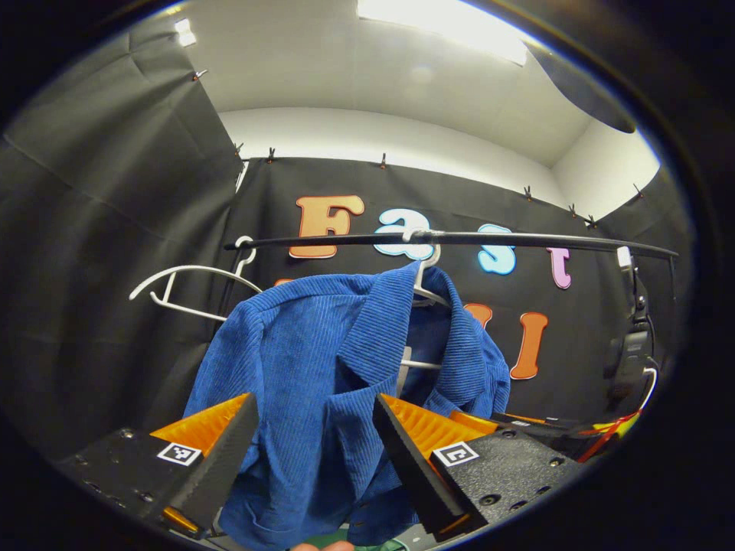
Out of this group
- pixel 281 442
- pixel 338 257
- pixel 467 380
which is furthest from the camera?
pixel 338 257

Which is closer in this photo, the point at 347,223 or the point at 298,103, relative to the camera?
the point at 347,223

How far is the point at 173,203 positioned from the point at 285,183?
508 millimetres

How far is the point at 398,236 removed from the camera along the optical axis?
0.323 meters

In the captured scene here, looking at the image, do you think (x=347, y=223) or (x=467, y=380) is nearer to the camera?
(x=467, y=380)

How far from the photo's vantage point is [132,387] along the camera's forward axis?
382mm

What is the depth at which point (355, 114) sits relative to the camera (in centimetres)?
166.6

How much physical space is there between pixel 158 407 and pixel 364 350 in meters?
0.837

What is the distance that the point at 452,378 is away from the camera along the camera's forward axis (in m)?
0.242

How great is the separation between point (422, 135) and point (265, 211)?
1.580 metres

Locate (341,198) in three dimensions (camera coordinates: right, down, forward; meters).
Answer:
(-0.096, -0.348, 0.929)

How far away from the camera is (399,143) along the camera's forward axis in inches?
64.71

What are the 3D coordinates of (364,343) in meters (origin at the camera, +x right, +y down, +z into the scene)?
(-0.001, 0.072, 0.222)

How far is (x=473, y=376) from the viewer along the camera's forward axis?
24.2 cm

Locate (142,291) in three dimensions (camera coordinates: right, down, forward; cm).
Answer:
(-61.8, 4.9, 46.8)

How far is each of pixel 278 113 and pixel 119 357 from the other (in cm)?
219.5

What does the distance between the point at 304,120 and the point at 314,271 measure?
162.5 centimetres

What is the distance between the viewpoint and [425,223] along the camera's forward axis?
2.948 ft

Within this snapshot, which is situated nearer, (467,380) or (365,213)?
(467,380)

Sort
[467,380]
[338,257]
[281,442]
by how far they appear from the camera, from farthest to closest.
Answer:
[338,257] > [467,380] > [281,442]

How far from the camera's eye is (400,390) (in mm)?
275

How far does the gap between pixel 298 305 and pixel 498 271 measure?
0.837 meters

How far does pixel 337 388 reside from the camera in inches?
8.25
